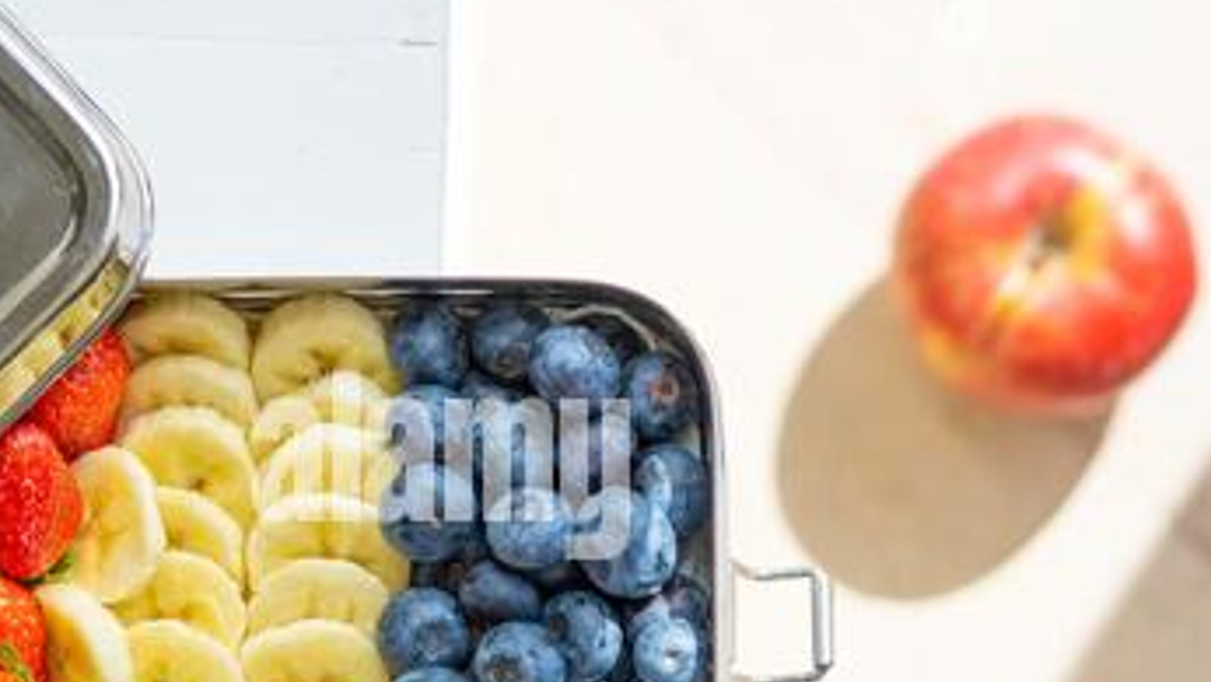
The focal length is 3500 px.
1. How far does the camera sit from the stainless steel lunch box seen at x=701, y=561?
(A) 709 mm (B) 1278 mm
A
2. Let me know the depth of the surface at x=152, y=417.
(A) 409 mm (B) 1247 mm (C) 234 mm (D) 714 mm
D
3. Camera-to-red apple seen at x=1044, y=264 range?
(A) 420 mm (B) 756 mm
B
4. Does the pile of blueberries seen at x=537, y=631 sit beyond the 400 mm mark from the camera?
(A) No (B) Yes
B
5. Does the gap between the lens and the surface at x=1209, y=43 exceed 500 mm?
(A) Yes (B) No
A
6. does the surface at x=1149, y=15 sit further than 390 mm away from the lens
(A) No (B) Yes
B
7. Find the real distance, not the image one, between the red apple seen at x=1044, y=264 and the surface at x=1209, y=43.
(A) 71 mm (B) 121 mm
A
